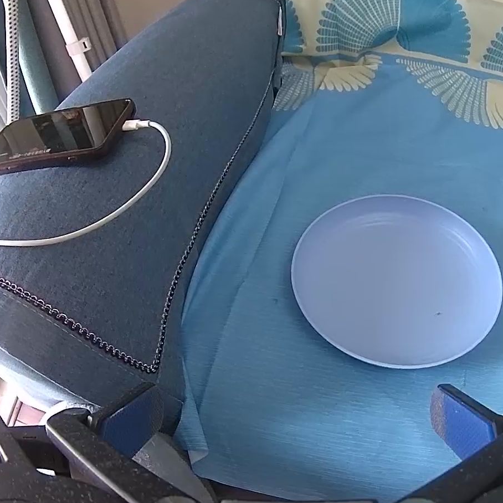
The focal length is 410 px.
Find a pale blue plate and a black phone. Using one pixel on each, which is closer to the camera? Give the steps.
Pale blue plate: pixel (397, 281), depth ≈ 38.3 cm
Black phone: pixel (56, 137), depth ≈ 29.1 cm
Depths: 29.1 < 38.3
Closer to the camera: black phone
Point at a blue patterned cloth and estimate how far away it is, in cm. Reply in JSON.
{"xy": [422, 139], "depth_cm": 50.5}
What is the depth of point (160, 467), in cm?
26.0
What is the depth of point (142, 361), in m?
0.29
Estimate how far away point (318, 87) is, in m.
0.58
